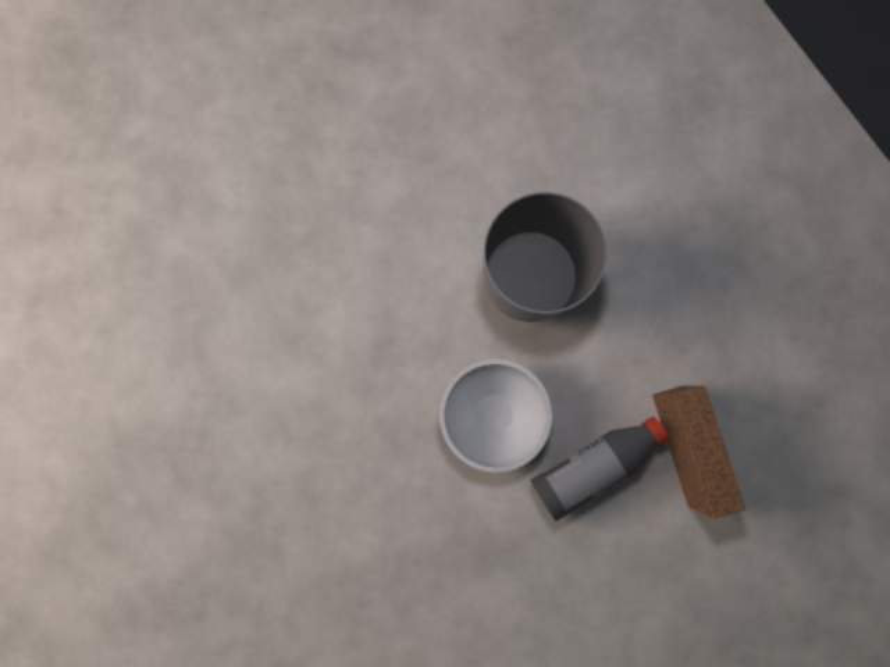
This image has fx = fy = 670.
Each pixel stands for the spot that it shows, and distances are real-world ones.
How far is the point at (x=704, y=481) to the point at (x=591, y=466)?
0.109 metres

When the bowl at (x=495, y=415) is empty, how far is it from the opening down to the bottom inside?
0.043 metres

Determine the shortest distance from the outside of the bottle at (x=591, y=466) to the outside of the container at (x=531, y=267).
0.136 metres

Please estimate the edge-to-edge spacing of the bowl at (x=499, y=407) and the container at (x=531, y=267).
0.047 metres

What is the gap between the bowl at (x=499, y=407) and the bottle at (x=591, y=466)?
0.023 metres

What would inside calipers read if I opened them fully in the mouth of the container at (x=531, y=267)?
0.110 metres

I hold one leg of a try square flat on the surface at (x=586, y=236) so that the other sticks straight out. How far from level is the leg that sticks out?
2 deg

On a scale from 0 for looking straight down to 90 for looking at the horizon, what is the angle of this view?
5 deg

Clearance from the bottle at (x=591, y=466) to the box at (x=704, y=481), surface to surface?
0.005 metres

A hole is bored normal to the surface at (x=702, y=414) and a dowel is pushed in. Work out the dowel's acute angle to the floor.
90 deg

